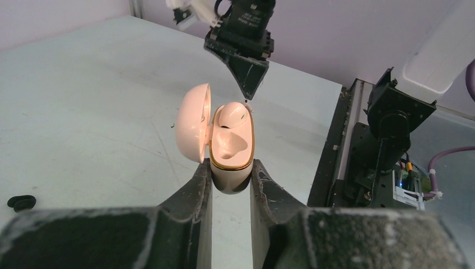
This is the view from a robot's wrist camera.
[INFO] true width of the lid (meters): 0.016
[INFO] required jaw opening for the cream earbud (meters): 0.015
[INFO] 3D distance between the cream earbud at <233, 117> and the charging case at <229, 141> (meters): 0.014
